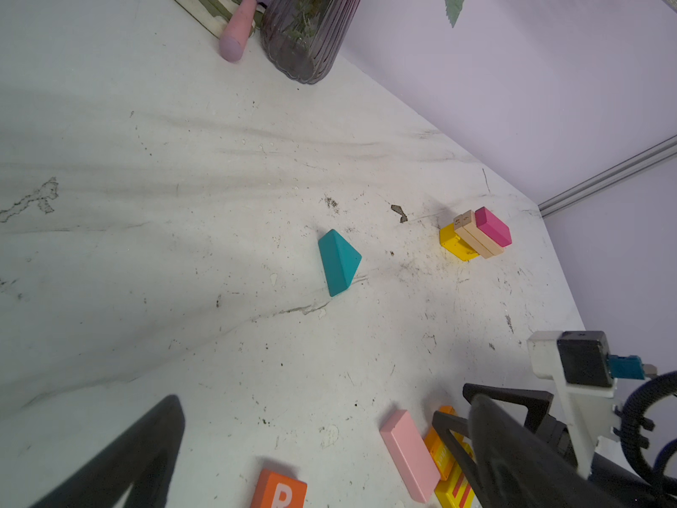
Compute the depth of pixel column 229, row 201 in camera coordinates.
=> Approximately 0.261 m.
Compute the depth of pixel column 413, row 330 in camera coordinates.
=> Approximately 0.336 m.
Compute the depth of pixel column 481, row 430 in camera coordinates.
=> Approximately 0.090 m.
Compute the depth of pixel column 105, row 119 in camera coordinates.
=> Approximately 0.223 m.
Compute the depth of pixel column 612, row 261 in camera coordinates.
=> Approximately 0.708 m.
